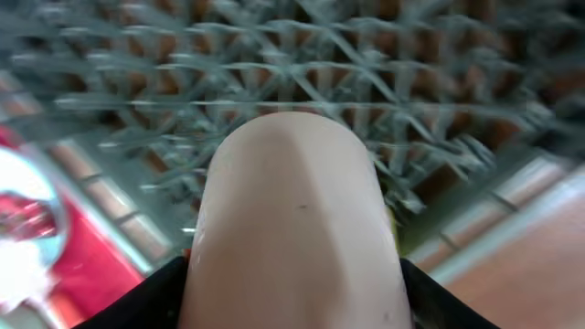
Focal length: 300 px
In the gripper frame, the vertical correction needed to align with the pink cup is 2.7 cm up.
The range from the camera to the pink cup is 7.7 cm.
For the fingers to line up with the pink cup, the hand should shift 0.2 cm to the right.
